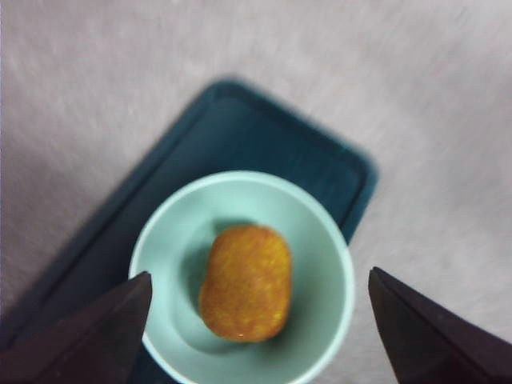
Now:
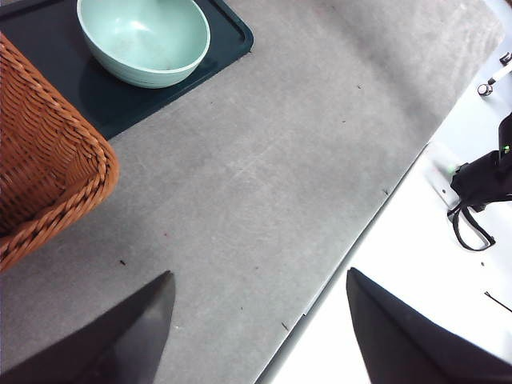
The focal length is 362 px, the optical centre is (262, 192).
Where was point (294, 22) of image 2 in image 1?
[417, 98]
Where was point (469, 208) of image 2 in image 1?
out of view
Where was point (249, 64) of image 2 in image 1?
[382, 208]
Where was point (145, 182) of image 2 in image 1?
out of view
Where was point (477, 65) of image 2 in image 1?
out of view
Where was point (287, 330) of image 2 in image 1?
out of view
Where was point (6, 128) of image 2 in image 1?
out of view
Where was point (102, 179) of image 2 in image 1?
out of view
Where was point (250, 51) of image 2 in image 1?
[376, 184]
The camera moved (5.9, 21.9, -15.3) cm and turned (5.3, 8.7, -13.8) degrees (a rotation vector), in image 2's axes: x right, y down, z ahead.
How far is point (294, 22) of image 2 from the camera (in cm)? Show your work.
In image 1: (417, 98)
Lens distortion: small
Corrected for the turn = (417, 98) rotated by (-5.3, -8.7, 13.8) degrees = (367, 167)
Disparity in y = 167 - 22 = 145 px
Pixels from centre = 167 - 192 = -25 px
Depth = (focal length * move down - pixels from centre * move ahead) / disparity = (362 * 21.9 - (-25) * (-15.3)) / 145 = (7927.8 - 382.5) / 145 = 7545.3 / 145 = 52.0 cm
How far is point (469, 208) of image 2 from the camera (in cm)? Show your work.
In image 1: out of view, so can't triangulate
Depth by eye ≈ 49.8 cm
